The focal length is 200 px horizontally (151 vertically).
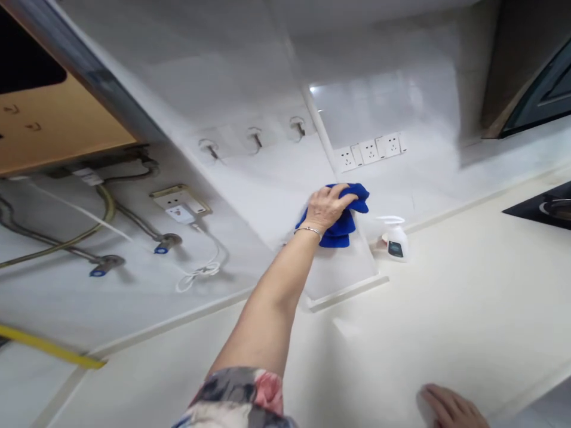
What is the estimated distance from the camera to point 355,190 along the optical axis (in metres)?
0.41

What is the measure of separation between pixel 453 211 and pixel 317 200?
0.76 metres

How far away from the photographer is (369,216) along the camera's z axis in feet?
2.31

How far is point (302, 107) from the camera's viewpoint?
1.107ft

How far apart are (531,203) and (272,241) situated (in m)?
1.12

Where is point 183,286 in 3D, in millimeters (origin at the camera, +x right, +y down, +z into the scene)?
(-310, 303, 705)

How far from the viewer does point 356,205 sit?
425mm

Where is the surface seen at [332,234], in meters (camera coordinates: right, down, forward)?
(0.113, 0.065, 0.458)

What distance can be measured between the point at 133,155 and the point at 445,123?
0.86 metres

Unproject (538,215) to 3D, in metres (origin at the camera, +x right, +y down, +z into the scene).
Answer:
(1.114, 0.006, 0.638)

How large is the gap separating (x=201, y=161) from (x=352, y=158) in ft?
1.37

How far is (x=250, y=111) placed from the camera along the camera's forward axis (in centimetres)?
33.7

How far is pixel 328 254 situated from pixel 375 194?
34.0 centimetres

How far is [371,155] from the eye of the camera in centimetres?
58.3

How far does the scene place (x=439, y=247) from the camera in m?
0.62

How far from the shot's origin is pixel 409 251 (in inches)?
24.83

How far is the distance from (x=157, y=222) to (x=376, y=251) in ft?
2.52

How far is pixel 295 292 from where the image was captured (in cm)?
29.7
